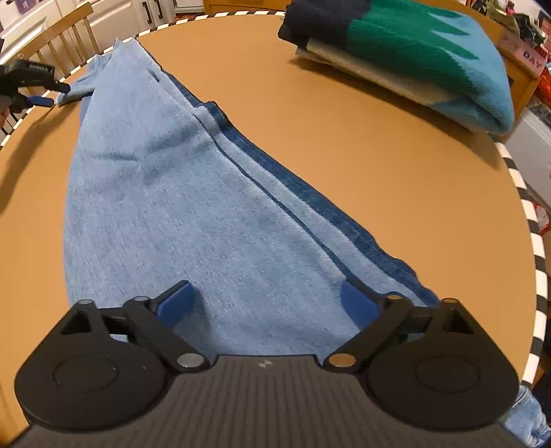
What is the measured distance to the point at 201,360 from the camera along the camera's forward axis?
57 mm

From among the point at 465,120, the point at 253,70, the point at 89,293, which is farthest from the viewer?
the point at 253,70

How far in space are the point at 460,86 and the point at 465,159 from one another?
74mm

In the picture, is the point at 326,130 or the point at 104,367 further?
the point at 326,130

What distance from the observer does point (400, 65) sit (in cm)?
18.8

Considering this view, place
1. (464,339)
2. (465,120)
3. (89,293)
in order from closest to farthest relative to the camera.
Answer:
(464,339)
(89,293)
(465,120)

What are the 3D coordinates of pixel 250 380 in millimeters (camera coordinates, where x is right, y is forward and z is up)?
(-4, 50, -34)

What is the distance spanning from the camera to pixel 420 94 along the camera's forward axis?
0.201 meters

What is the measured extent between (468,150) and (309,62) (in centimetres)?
21.3

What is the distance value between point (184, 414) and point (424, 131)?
28.0cm

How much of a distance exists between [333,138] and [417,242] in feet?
0.373

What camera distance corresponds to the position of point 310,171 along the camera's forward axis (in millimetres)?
195

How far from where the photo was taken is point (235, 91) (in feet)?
0.803

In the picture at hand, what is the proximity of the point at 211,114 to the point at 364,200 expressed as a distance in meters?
0.144

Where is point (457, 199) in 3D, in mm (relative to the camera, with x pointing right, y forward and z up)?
(165, 178, 26)

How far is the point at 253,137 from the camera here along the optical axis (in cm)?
21.3

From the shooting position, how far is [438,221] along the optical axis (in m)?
0.172

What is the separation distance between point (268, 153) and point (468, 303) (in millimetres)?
196

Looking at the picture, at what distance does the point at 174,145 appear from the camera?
0.637ft

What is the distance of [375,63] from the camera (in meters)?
0.205

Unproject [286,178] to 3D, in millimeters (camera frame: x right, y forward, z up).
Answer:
(14, 183, 37)

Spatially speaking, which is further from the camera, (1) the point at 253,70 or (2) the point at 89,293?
(1) the point at 253,70
